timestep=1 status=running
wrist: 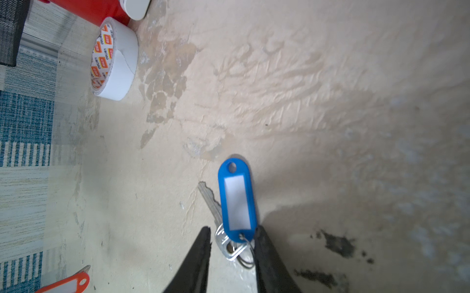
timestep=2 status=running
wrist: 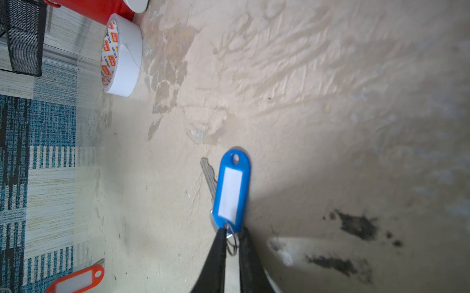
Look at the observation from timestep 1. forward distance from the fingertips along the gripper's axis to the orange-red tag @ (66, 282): 4cm.
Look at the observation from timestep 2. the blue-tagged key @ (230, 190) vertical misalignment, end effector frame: Up by 2cm.
